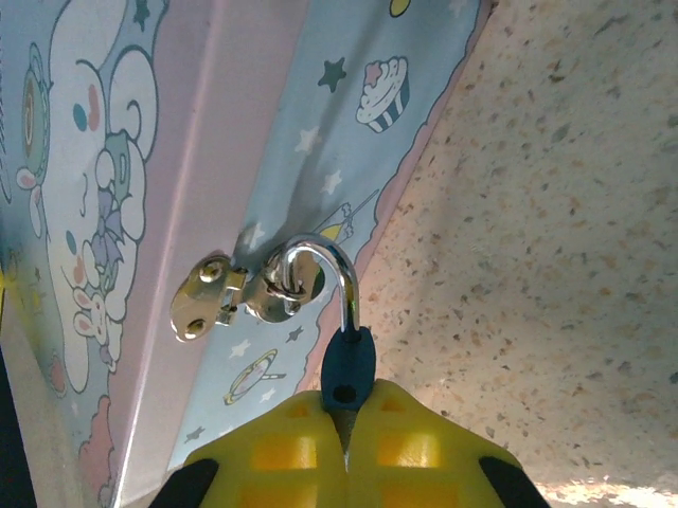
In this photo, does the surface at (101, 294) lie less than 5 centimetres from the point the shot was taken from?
No
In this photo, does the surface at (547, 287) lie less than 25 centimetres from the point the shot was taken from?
Yes
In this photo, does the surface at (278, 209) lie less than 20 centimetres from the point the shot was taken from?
Yes
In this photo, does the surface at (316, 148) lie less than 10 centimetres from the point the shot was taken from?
Yes
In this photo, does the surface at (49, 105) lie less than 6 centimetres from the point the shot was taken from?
No
